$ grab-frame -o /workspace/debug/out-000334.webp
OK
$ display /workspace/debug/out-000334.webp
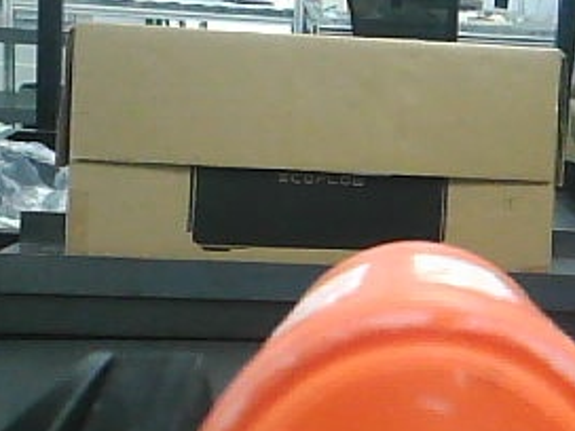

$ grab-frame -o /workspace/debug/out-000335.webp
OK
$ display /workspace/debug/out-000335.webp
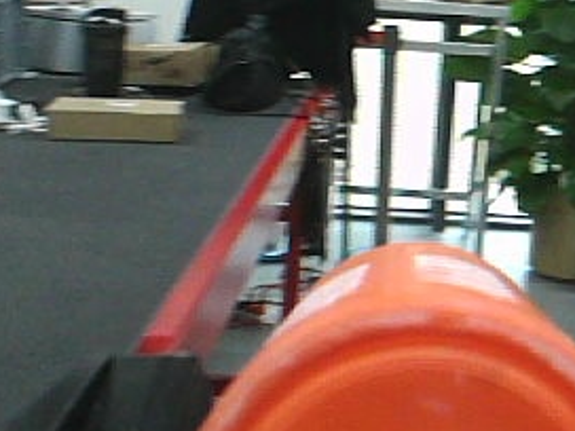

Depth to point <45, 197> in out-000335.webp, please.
1.309 metres.

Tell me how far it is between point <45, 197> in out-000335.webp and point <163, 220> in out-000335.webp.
0.154 metres.

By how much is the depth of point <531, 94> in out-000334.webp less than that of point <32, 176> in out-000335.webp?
0.435 metres.

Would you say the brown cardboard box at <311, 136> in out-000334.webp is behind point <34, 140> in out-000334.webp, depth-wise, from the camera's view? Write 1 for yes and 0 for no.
0

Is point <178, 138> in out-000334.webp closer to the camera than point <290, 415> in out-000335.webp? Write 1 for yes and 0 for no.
0

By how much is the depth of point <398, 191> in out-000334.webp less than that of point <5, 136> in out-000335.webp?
0.689 metres.

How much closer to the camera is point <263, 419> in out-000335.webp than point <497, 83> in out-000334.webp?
0.876 metres.

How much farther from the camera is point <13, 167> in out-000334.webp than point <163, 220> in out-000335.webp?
0.211 metres.

